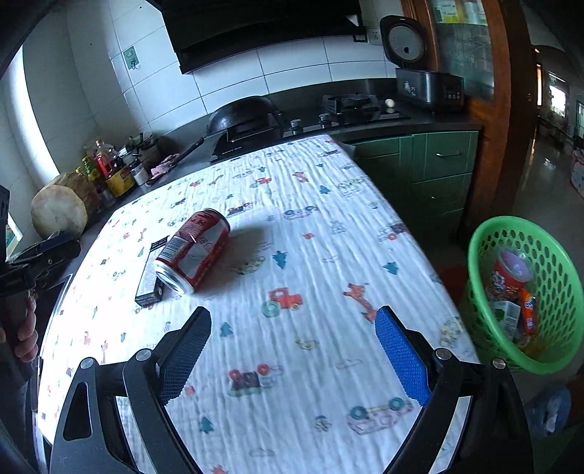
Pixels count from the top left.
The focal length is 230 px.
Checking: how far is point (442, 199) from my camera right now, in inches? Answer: Estimated at 33.3in.
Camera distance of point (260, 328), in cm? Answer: It's about 22.3cm away.
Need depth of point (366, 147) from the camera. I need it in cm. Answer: It's about 65.6cm away.
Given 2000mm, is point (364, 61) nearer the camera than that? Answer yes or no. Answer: Yes
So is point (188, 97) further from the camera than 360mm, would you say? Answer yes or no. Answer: Yes
